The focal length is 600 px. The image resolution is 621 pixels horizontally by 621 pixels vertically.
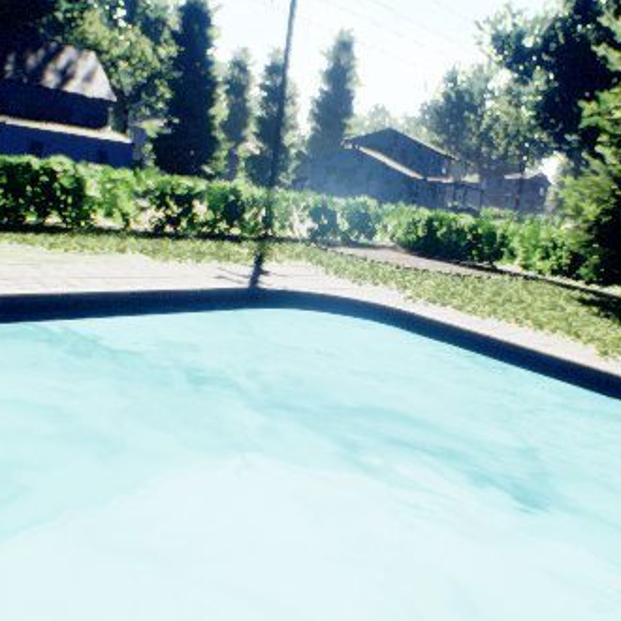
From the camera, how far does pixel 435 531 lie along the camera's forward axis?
9.25 meters

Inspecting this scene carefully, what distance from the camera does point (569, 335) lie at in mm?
11160

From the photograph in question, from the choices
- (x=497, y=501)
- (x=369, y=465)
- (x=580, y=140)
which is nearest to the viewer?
(x=497, y=501)

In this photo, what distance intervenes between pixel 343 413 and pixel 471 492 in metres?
3.04

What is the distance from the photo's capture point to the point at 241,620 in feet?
23.1

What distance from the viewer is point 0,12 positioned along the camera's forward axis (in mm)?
52475

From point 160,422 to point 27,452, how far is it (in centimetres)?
225

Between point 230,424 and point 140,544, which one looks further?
point 230,424

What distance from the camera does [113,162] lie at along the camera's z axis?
162ft

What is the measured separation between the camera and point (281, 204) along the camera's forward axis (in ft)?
70.6

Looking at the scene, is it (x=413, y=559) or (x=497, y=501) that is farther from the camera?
(x=497, y=501)

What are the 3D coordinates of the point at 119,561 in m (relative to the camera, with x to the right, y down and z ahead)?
(-2.40, 3.19, 7.96)

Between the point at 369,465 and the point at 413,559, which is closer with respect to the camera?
the point at 413,559

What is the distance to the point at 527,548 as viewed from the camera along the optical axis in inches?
353

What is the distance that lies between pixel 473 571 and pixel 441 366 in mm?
3721

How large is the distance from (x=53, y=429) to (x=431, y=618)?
6.27 meters

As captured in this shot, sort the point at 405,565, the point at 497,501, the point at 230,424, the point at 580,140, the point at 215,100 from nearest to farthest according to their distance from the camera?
the point at 405,565, the point at 497,501, the point at 230,424, the point at 580,140, the point at 215,100

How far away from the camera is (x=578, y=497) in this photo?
30.4 feet

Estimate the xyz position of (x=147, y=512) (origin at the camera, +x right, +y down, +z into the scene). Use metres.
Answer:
(-2.38, 2.98, 9.20)

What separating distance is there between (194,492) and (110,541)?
176cm

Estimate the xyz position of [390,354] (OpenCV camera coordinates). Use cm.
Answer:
(161, 86, 1184)

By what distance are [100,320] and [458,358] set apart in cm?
611

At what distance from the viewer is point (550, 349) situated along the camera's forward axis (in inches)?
382
